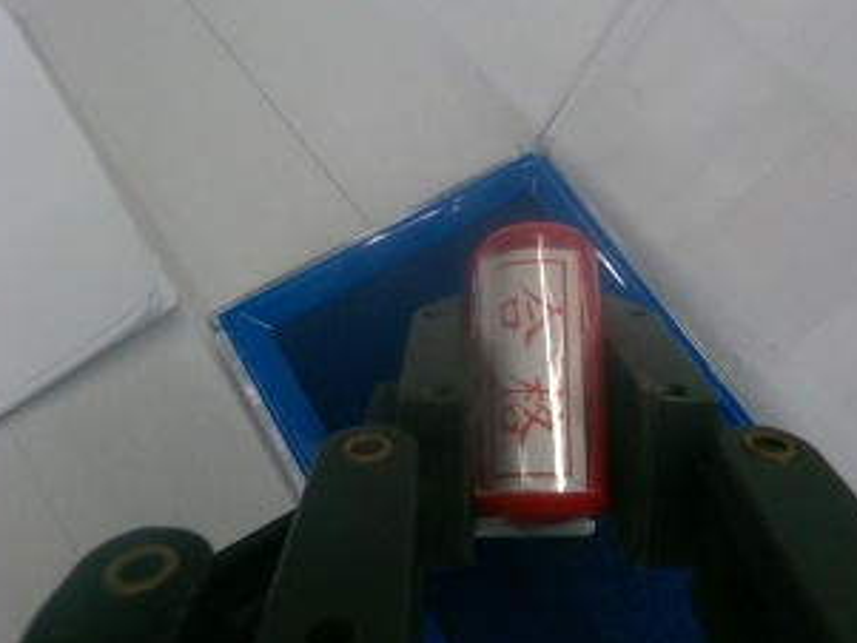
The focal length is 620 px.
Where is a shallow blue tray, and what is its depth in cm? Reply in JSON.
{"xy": [343, 328], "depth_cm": 13.0}
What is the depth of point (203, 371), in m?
0.140
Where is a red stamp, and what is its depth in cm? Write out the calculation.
Pixel: (533, 374)
Endpoints: (534, 222), (541, 524)
Size in the image = √((541 - 534)² + (524 - 222)²) = 302 px
Actual size ≈ 4.4 cm
Distance from the camera = focal length · actual size / size in the image = 620 · 4.4 / 302 = 9.0 cm
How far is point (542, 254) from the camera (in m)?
0.094
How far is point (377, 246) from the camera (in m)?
0.135
